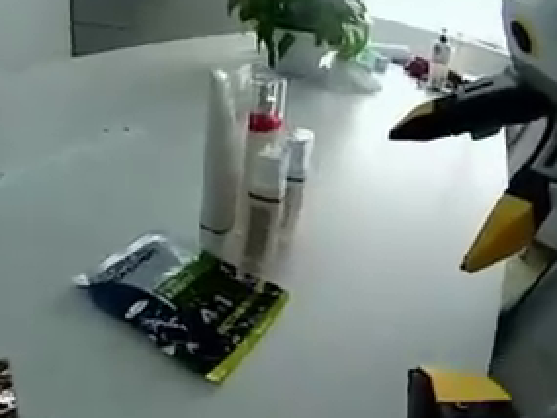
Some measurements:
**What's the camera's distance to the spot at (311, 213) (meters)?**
0.492

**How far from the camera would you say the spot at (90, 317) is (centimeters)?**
30.0

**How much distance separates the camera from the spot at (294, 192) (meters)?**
0.389

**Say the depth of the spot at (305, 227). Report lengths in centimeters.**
46.5

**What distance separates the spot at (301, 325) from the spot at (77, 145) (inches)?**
17.0

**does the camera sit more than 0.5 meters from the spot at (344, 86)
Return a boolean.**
true

